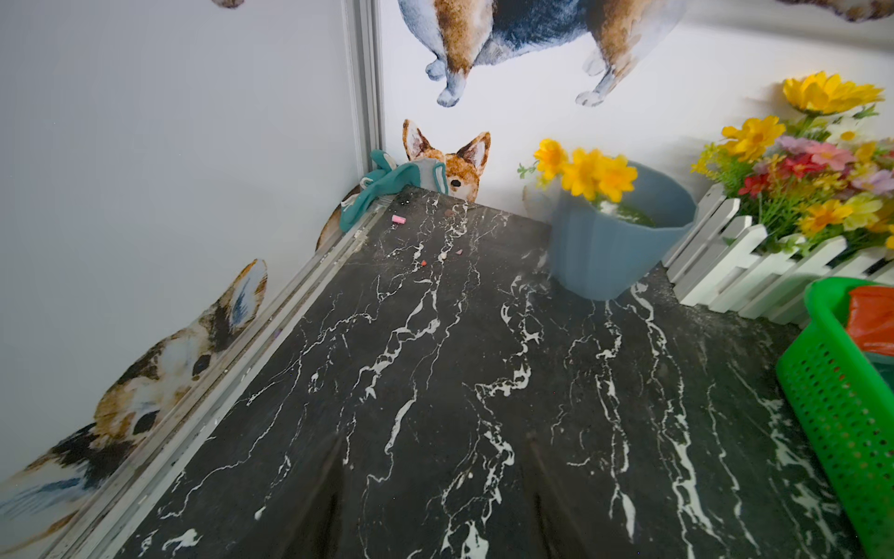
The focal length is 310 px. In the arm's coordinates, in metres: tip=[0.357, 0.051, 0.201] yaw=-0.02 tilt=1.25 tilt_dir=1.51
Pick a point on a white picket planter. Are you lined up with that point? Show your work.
White picket planter: at (728, 278)
Going straight down, the gripper lands at: (413, 539)
Error right in the image ~ 0.361 m
Error up in the image ~ 0.223 m
Image right, in the arm's axes = (cos(yaw), sin(yaw)) = (cos(-0.02), sin(-0.02)) = (1.000, -0.020)
Image up, in the arm's axes = (-sin(yaw), cos(yaw)) = (0.020, 1.000)
Move = error right * image right + error up * image up = 0.361 * (1.000, -0.020) + 0.223 * (0.020, 1.000) = (0.365, 0.216) m
Goal = tip + move = (0.357, 0.051) + (0.365, 0.216) = (0.722, 0.267) m
Length of the move = sqrt(0.365**2 + 0.216**2) = 0.424 m
Lined up (within 0.02 m)? 0.424 >= 0.02, so no
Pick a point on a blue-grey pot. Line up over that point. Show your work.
Blue-grey pot: at (606, 251)
Going straight down, the gripper lands at: (413, 539)
Error right in the image ~ 0.189 m
Error up in the image ~ 0.213 m
Image right, in the arm's axes = (cos(yaw), sin(yaw)) = (cos(-0.02), sin(-0.02)) = (1.000, -0.020)
Image up, in the arm's axes = (-sin(yaw), cos(yaw)) = (0.020, 1.000)
Move = error right * image right + error up * image up = 0.189 * (1.000, -0.020) + 0.213 * (0.020, 1.000) = (0.193, 0.209) m
Goal = tip + move = (0.357, 0.051) + (0.193, 0.209) = (0.550, 0.260) m
Length of the move = sqrt(0.193**2 + 0.209**2) = 0.284 m
Lined up already (within 0.02 m)? 0.284 >= 0.02, so no
